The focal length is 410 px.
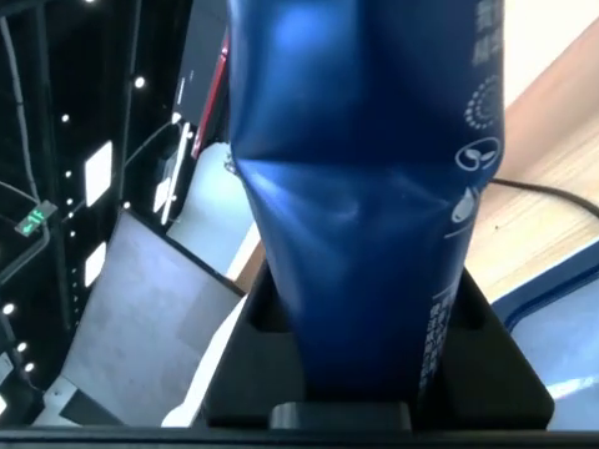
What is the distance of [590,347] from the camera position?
0.11 metres

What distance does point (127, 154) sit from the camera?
3503mm

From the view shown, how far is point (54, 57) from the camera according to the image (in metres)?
2.56

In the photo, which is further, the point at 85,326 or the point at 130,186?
the point at 130,186

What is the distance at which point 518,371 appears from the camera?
6.9cm

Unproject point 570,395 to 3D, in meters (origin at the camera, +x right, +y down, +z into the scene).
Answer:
(0.077, 0.049, 0.111)

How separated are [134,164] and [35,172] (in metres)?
0.89

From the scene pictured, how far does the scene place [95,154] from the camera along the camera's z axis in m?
3.19

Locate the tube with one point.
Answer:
(362,187)

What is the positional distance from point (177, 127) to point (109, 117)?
622 mm

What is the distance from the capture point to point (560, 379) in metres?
0.12

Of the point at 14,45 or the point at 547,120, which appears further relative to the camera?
the point at 14,45

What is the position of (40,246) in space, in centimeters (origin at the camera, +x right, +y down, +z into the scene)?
(-188.3, 15.9, 309.5)

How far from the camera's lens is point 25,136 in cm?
262.8

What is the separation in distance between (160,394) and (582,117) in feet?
2.48

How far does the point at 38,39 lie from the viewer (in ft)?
7.98

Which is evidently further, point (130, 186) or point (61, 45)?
point (130, 186)

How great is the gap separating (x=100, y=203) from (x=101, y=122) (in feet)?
2.31
